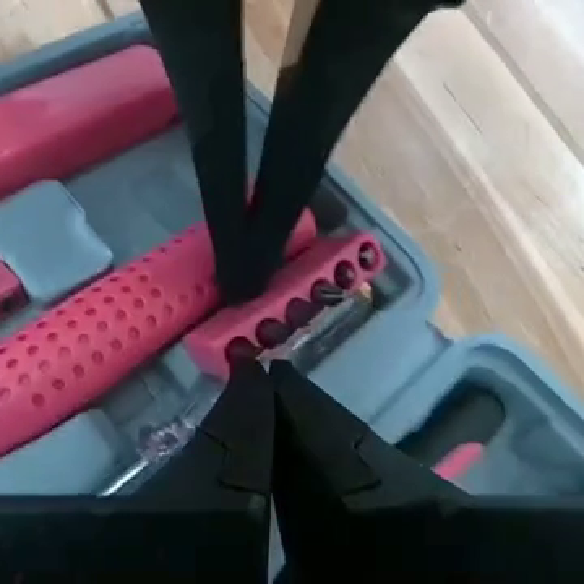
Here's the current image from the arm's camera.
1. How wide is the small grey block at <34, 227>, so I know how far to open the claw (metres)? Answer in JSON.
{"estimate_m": 0.021}
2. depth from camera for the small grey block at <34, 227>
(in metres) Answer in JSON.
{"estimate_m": 0.121}
